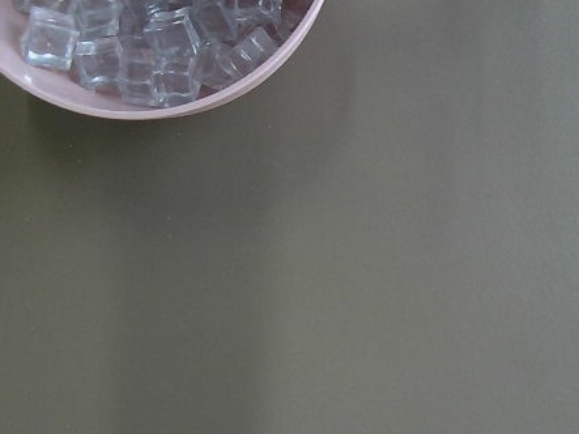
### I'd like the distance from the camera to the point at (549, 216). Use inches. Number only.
14.0

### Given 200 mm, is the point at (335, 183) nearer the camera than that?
no

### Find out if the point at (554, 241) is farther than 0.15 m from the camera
yes

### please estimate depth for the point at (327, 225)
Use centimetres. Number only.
37.3

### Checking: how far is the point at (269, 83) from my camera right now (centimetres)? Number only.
37.9

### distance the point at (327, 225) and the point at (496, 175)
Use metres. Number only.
0.108

